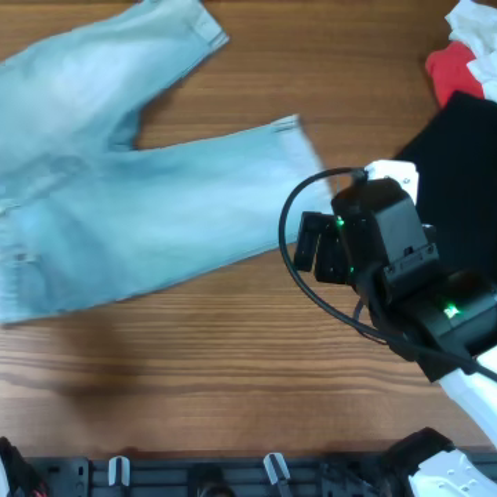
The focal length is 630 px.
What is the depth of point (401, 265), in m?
0.515
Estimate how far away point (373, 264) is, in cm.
53.5
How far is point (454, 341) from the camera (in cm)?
46.3
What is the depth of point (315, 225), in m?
0.655
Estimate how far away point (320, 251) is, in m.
0.644
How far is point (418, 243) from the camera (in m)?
0.514
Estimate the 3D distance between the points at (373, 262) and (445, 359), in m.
0.103
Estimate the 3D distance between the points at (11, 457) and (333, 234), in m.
0.427
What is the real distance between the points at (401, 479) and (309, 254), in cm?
26.9
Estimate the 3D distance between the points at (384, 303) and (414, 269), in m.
0.037
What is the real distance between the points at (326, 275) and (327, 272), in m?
0.003
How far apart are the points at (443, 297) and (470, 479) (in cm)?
25.8
